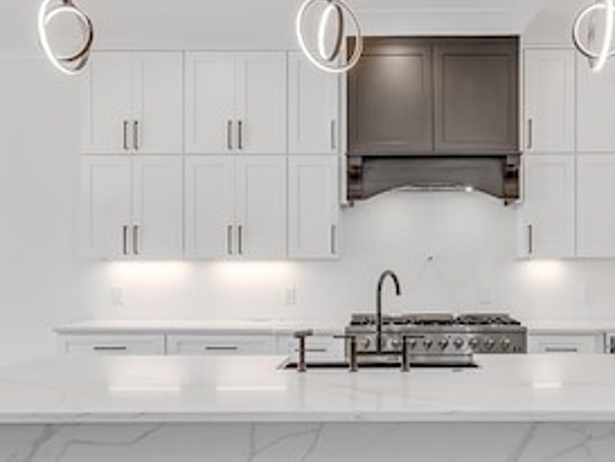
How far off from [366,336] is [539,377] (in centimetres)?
202

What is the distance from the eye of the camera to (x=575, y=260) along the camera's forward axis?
18.0 ft

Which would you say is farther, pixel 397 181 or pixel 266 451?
pixel 397 181

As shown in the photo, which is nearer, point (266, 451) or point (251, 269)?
point (266, 451)

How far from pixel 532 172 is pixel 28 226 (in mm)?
3377

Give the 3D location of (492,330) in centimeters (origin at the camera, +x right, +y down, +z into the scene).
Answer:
(107, 57, 488)

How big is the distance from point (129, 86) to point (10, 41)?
0.87 m

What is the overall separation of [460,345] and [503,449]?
2.31 meters

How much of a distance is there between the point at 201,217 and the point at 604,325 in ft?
8.49

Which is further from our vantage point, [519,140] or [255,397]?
[519,140]

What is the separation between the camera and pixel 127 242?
5.57m

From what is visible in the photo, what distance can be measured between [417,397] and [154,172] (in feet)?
11.9

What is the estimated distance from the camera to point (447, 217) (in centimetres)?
563

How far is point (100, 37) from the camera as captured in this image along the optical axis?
18.3 ft

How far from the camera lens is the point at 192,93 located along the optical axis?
5565 millimetres

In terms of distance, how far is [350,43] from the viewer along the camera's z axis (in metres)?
5.17

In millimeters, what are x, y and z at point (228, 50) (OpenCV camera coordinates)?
(-486, -1134, 5540)

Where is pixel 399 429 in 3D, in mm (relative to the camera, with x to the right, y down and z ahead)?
(278, 592, 2530)

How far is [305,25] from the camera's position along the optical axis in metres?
5.47

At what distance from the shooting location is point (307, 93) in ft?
17.9

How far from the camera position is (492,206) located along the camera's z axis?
5599mm
